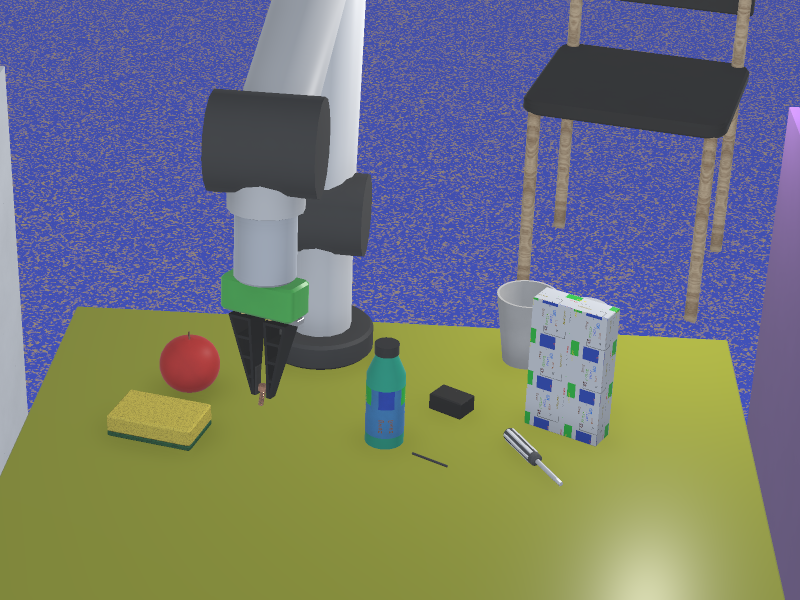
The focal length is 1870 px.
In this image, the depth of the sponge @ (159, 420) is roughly 226cm.
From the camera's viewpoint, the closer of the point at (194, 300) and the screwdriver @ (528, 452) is the screwdriver @ (528, 452).
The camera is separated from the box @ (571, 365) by 227cm.
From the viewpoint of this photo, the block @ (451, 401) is 234cm away.
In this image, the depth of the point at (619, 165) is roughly 489cm.
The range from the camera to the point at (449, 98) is 529cm.
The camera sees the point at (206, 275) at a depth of 423cm.
